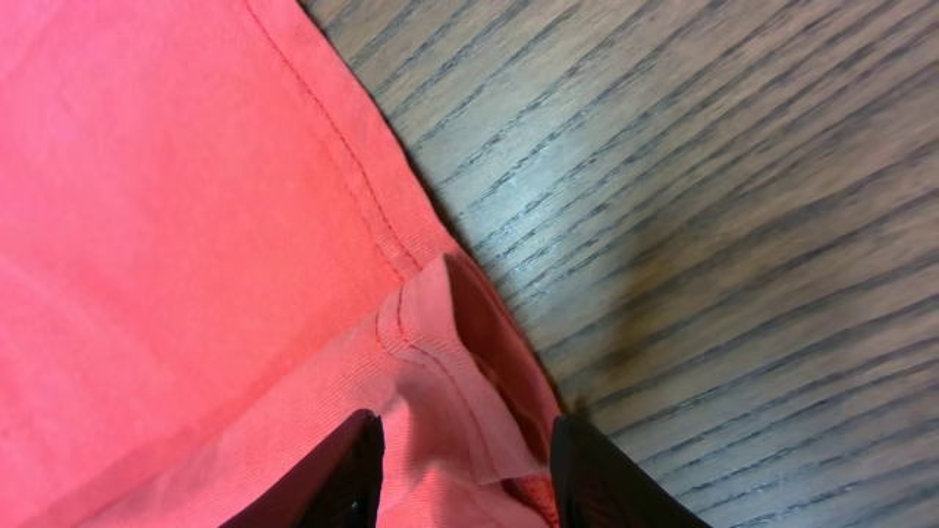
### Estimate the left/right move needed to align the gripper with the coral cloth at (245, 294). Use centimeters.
For the coral cloth at (245, 294): 6.7 cm to the left.

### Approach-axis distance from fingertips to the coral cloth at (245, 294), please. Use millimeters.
54 mm forward.

